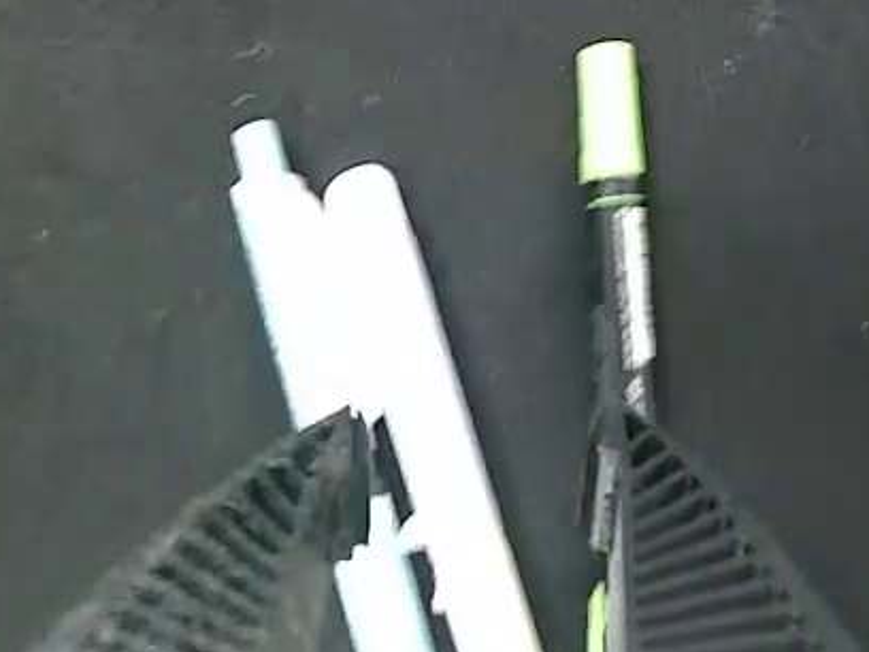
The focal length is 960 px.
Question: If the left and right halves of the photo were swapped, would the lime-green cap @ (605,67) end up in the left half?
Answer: yes

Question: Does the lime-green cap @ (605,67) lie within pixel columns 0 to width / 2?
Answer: no

